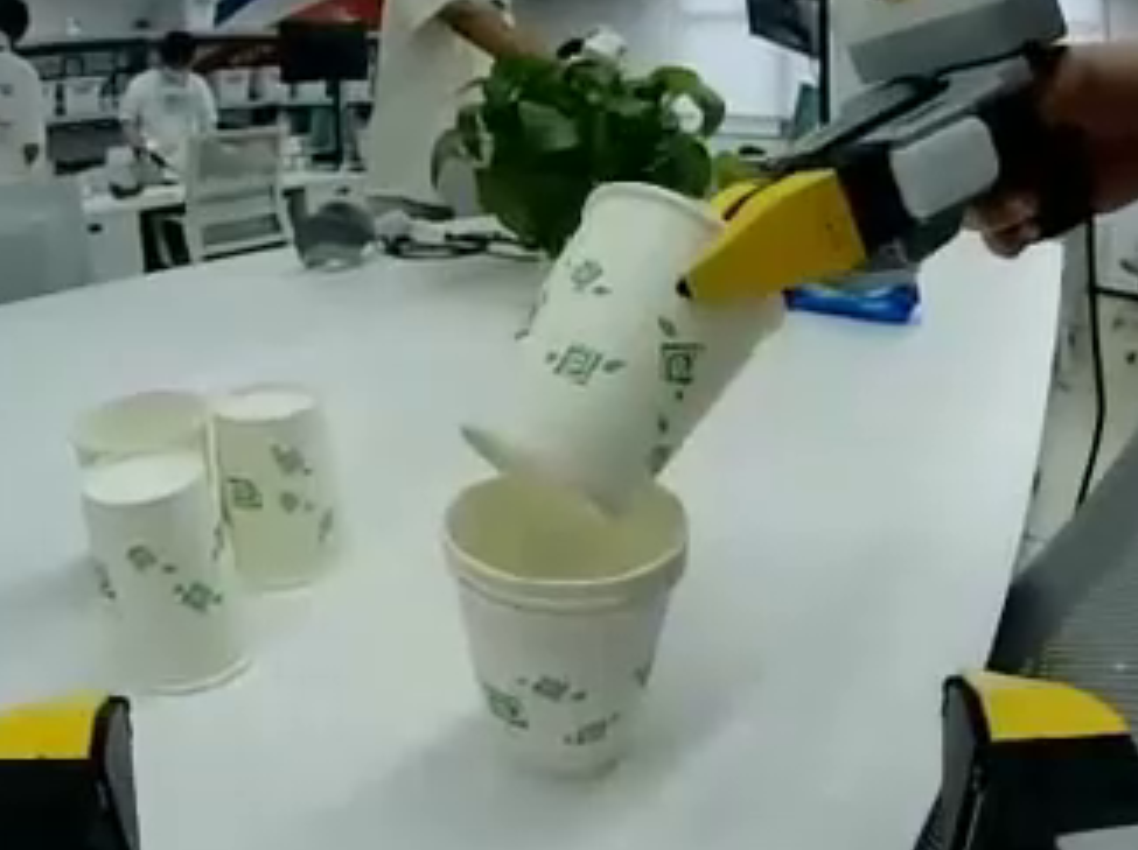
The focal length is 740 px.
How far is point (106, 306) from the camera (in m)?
0.911
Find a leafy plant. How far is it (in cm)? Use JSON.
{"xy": [558, 127], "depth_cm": 81.6}
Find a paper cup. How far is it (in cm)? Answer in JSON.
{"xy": [565, 613], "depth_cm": 19.0}
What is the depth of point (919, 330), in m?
0.749
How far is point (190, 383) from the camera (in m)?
0.610
